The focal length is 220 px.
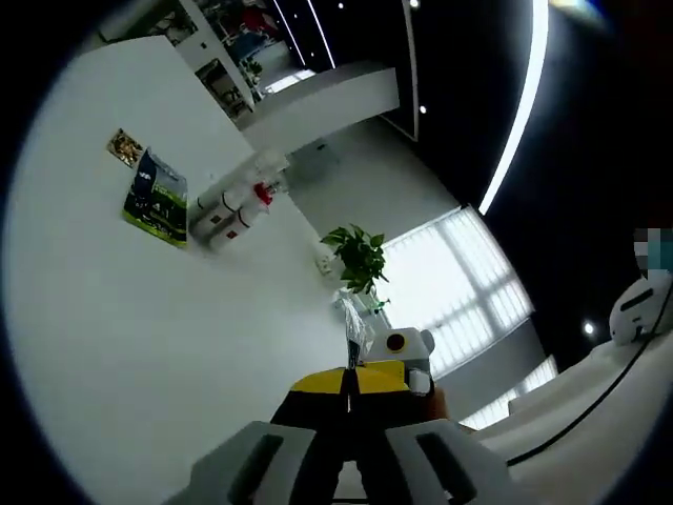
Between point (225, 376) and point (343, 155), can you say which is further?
point (343, 155)

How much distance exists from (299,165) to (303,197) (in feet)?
2.161

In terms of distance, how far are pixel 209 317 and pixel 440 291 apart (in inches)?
98.87

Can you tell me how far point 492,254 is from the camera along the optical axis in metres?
2.405

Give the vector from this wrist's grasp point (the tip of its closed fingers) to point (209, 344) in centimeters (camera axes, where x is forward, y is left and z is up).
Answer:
(10.3, 16.8, -4.6)

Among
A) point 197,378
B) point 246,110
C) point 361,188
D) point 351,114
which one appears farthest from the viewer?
point 361,188

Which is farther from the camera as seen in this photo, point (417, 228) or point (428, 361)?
point (417, 228)

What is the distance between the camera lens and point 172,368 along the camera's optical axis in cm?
15.4

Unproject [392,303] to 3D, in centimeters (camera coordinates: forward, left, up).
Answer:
(247.6, -52.5, -41.6)

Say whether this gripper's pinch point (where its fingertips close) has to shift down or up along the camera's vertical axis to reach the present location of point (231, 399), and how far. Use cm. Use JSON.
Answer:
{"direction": "down", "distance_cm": 11.0}

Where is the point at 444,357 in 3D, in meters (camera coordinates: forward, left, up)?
(2.186, -1.097, -1.013)

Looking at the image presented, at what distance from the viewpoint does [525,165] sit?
5.151 ft

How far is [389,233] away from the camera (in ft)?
8.834

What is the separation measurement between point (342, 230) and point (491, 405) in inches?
104.88

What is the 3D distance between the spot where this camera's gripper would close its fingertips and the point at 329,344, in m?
0.600

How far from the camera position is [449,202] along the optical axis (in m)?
2.679

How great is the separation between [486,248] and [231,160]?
112.00 inches

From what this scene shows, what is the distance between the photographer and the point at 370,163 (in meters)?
3.049

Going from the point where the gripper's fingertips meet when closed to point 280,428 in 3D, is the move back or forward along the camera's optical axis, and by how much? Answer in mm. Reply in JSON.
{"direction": "back", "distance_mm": 67}

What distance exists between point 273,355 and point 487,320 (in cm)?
261.8

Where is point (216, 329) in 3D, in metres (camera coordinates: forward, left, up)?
(0.253, 0.175, -0.084)

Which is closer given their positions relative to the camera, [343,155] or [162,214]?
[162,214]

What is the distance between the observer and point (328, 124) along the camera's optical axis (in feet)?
7.941

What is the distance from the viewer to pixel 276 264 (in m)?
0.590

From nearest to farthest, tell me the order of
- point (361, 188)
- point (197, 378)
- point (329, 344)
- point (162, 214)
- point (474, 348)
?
point (197, 378), point (162, 214), point (329, 344), point (474, 348), point (361, 188)

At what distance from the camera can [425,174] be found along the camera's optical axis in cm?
286.4

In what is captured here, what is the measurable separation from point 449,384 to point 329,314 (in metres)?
2.059
